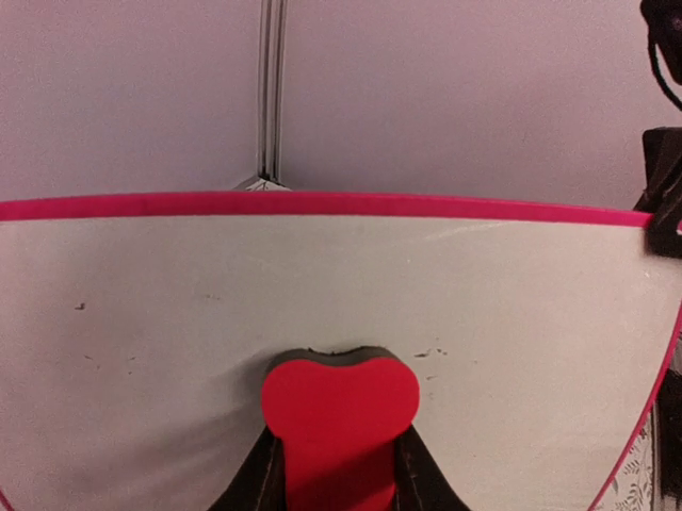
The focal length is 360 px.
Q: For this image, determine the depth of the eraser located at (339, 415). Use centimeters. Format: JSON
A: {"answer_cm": 7.9}
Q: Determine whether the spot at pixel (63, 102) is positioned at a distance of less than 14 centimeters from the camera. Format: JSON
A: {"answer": false}
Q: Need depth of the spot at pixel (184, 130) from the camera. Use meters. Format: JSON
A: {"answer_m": 0.480}
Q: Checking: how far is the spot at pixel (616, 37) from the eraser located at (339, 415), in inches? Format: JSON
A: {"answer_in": 19.5}
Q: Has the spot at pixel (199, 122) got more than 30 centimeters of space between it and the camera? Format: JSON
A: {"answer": true}
